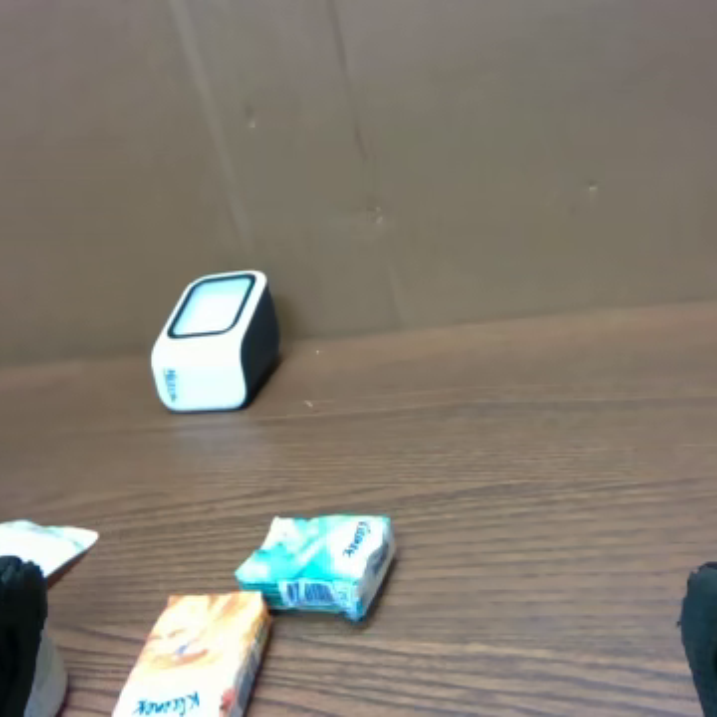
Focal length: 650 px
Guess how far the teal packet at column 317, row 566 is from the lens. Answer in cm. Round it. It's roughly 32 cm from the lens.
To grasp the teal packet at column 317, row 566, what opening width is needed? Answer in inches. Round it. Approximately 2 in.
